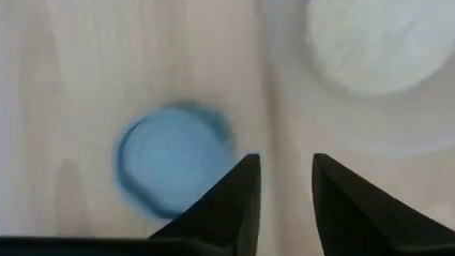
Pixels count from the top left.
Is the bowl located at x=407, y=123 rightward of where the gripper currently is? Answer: Yes.
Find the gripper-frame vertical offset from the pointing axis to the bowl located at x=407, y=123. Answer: Go 0.037 m down.
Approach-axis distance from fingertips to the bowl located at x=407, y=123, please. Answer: Around 0.123 m forward.
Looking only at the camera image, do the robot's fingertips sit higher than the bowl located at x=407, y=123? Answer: No.
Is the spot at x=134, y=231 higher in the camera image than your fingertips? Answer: No.
